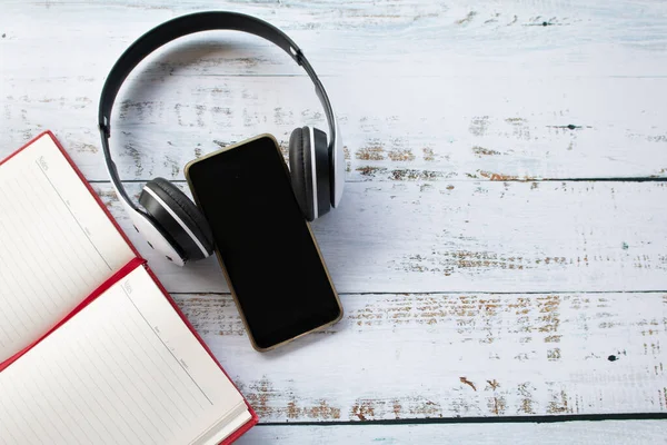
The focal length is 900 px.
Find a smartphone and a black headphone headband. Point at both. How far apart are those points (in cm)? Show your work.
Smartphone: pixel (265, 241), depth ≈ 71.0 cm
Black headphone headband: pixel (189, 29), depth ≈ 72.1 cm
Offset in the image plane ≈ 18.1 cm
Depth offset = 72.1 - 71.0 = 1.1 cm
Distance = √(offset in the image plane² + depth offset²) = √(18.1² + 1.1²) = 18.1 cm
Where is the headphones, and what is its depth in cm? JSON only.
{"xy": [167, 198], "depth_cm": 65.0}
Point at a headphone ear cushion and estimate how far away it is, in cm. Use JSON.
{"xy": [301, 170], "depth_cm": 67.2}
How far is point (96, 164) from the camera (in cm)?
73.2
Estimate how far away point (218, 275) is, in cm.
71.5
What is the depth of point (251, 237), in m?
0.709
